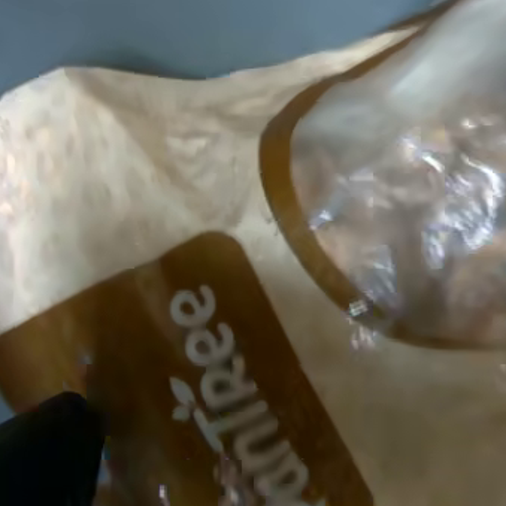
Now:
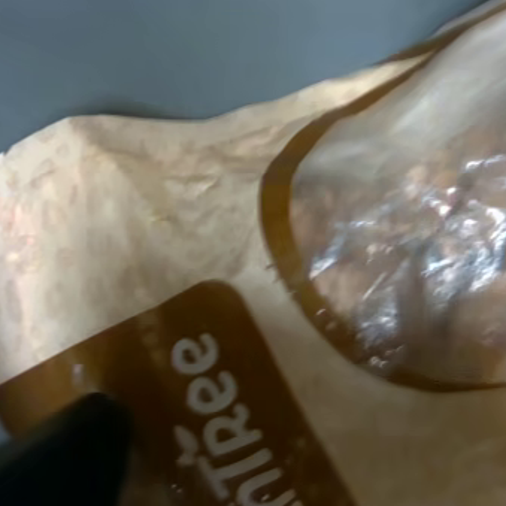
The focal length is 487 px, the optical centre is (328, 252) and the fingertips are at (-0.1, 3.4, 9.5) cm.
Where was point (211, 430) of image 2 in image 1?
[207, 382]
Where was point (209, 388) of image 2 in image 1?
[207, 340]
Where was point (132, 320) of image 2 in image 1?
[129, 271]
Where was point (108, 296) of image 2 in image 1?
[105, 247]
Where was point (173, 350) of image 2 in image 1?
[172, 301]
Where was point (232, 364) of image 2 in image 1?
[230, 316]
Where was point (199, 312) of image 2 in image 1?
[198, 263]
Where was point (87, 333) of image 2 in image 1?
[82, 285]
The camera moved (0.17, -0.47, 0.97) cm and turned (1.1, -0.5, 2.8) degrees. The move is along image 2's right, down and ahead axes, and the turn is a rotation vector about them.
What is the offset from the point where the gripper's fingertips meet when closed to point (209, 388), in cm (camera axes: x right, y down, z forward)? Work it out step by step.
Same point in image 1: (207, 340)
Lens distortion: small
With the camera's turn undone = (207, 340) rotated by (-1.1, 0.5, -2.8) degrees = (216, 355)
Shift in y = 355 - 388 = -33 px
Pixels from centre = 355 - 252 = 103 px
Depth = (focal length · move down - pixels from centre · move ahead) / shift = (487 · (-0.47) - 103 · 0.97) / (-33) = (-228.89 - 99.91) / (-33) = -328.8 / (-33) = 10.0 cm
Right of the camera = (x - centre x) · depth / focal length = (209 - 328) · 10.0 / 487 = -2.4 cm
Down from the camera = (y - centre y) · depth / focal length = (388 - 252) · 10.0 / 487 = 2.8 cm
Offset = (right, down, depth) - fingertips = (-2.4, 2.8, 10.0) - (-0.1, 3.4, 9.5) = (-2.3, -0.6, 0.5) cm
Between the fingers? maybe
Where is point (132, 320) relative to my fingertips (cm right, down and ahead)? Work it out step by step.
Same point in image 1: (129, 271)
Lens distortion: small
With the camera's turn undone = (129, 271) rotated by (-1.1, 0.5, -2.8) degrees = (135, 290)
Shift in y = 290 - 320 = -30 px
Pixels from centre = 290 - 252 = 38 px
Depth = (focal length · move down - pixels from centre · move ahead) / shift = (487 · (-0.47) - 38 · 0.97) / (-30) = (-228.89 - 36.86) / (-30) = -265.75 / (-30) = 8.9 cm
Right of the camera = (x - centre x) · depth / focal length = (132 - 328) · 8.9 / 487 = -3.6 cm
Down from the camera = (y - centre y) · depth / focal length = (320 - 252) · 8.9 / 487 = 1.2 cm
Offset = (right, down, depth) - fingertips = (-3.6, 1.2, 8.9) - (-0.1, 3.4, 9.5) = (-3.5, -2.2, -0.6) cm
Between the fingers? no
